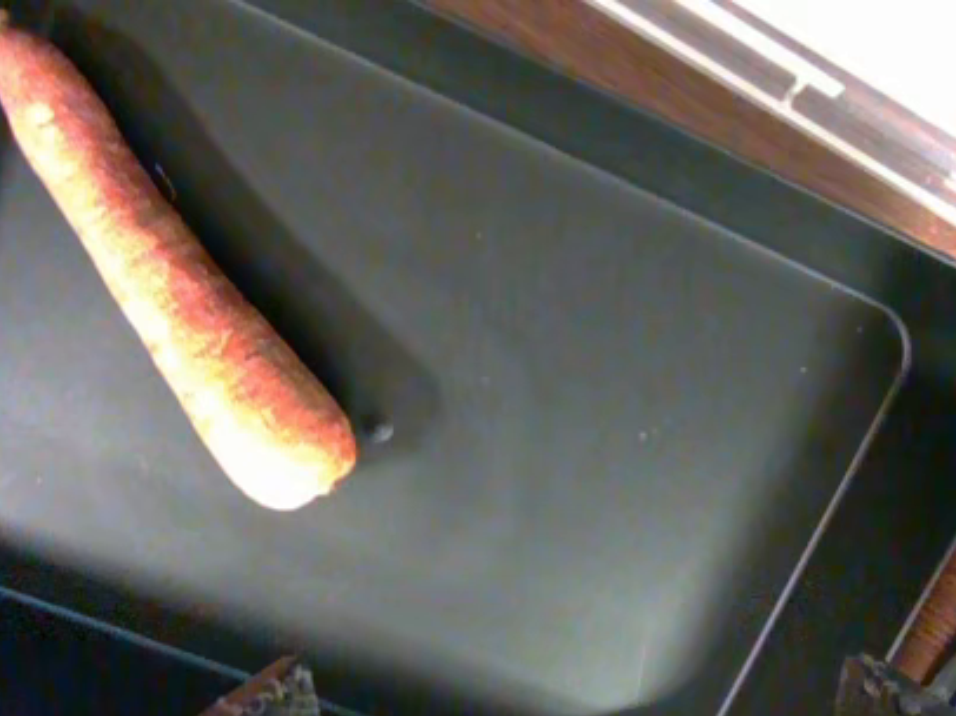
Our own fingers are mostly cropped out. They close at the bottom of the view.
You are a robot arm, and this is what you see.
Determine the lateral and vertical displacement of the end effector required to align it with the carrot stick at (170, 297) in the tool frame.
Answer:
Left 0.097 metres and up 0.021 metres.
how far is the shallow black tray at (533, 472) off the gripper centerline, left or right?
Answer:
Left 0.014 metres.
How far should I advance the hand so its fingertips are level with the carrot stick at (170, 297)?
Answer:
Around 0.103 metres.
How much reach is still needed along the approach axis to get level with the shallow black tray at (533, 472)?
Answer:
Around 0.112 metres.
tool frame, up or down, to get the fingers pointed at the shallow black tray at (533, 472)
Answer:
Down.
